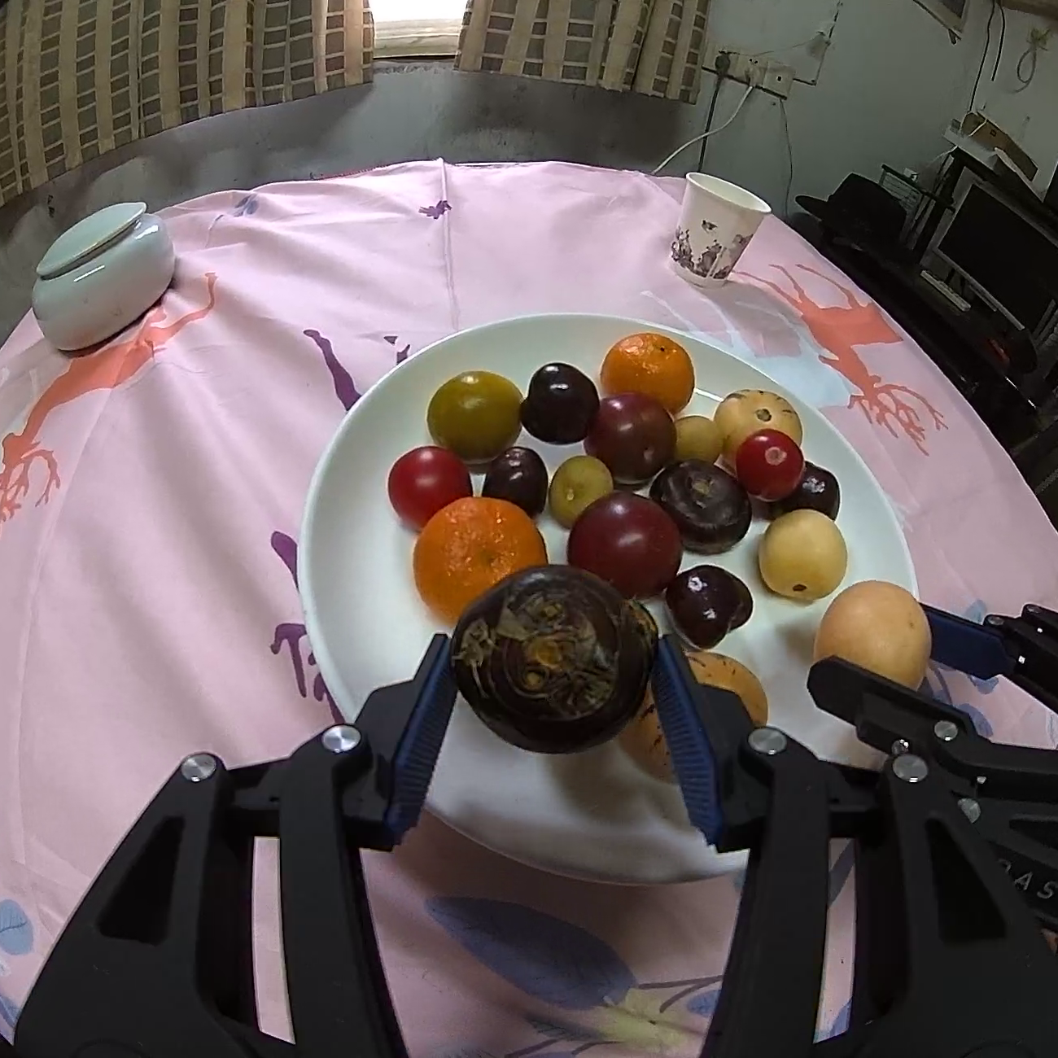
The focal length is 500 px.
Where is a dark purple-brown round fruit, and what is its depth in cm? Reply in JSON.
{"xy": [553, 660], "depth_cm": 10.2}
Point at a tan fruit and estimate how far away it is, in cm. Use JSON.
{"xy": [871, 631], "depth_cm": 12.6}
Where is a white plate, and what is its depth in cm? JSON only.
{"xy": [357, 487], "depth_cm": 18.2}
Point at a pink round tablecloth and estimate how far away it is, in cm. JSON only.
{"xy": [187, 528], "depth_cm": 18.1}
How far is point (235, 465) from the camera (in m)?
0.197
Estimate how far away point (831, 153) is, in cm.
90.4
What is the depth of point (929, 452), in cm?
28.0
